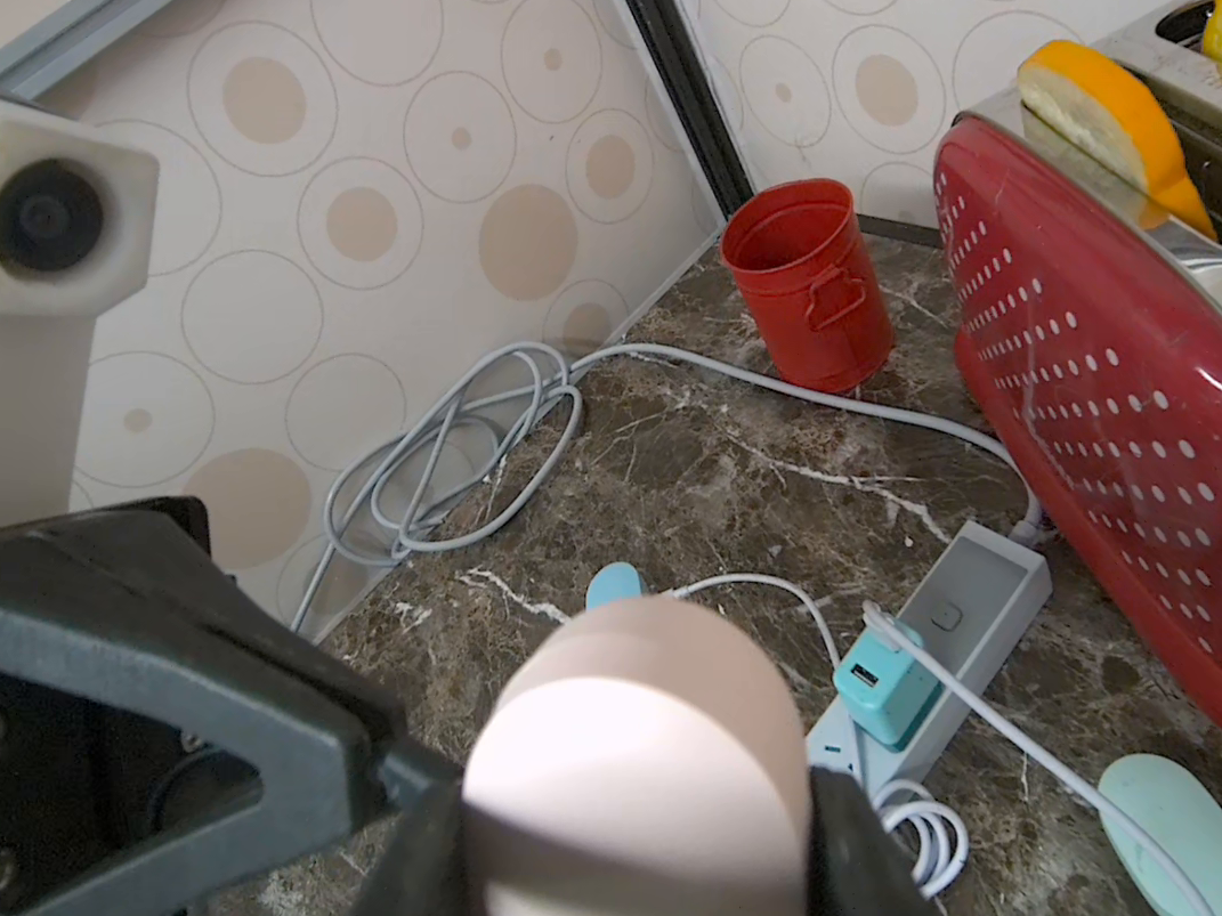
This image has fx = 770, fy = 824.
Suppose a camera move to centre the red cup is too small. Which side of centre will the red cup still be on, left or right? -> Right.
Poking the red cup so it moves toward the image's vertical centre line: left or right side? -> Right.
